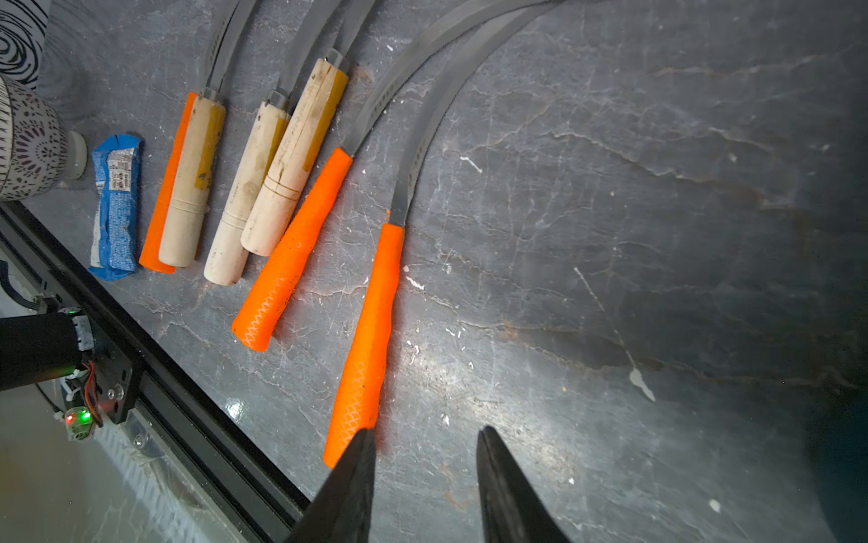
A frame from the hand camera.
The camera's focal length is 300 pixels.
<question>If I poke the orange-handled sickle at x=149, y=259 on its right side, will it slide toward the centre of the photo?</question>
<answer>no</answer>
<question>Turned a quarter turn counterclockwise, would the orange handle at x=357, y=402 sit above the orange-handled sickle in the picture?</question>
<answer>yes</answer>
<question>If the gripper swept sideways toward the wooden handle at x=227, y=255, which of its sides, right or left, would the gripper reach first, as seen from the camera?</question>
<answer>right</answer>
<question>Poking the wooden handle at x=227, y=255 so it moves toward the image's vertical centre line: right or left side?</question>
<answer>left</answer>
